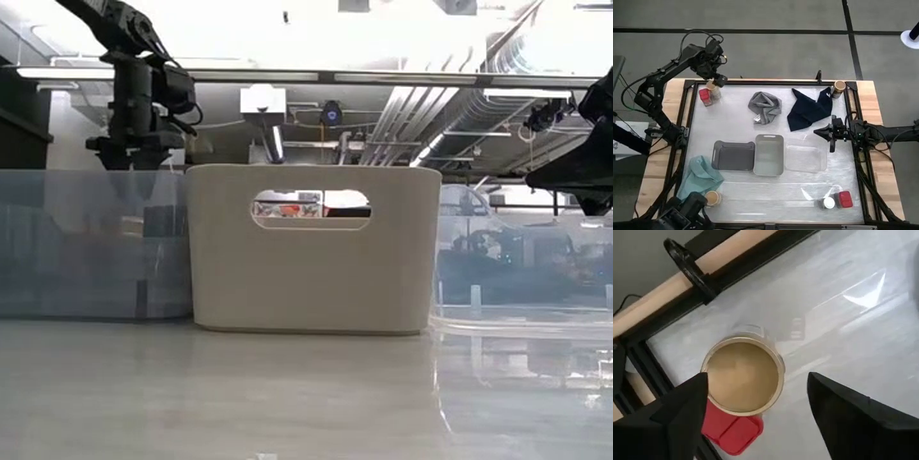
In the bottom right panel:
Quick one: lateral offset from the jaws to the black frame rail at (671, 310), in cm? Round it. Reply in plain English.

I need to move sideways to line up with the black frame rail at (671, 310), and the move is 9 cm left.

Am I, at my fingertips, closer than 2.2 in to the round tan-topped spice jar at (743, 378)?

yep

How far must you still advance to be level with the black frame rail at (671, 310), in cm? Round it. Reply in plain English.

Along the tool axis, the black frame rail at (671, 310) sits beyond the tool tip by 15 cm.

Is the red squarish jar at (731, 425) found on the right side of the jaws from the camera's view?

nope

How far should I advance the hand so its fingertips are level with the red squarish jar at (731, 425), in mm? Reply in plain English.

Along where the gripper points, the separation between its tips and the red squarish jar at (731, 425) is 56 mm.

